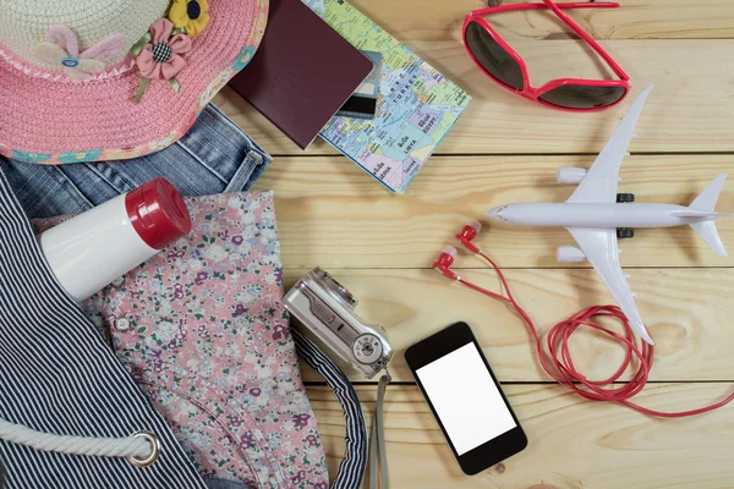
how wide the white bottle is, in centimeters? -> 5.1 centimetres
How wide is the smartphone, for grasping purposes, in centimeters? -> 5.7 centimetres
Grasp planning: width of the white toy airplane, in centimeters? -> 19.3 centimetres
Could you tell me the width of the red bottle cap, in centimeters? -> 4.4 centimetres
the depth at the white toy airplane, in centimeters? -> 82.0 centimetres
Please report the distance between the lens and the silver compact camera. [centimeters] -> 79.3 centimetres
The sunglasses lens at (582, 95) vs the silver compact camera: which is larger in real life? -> The silver compact camera
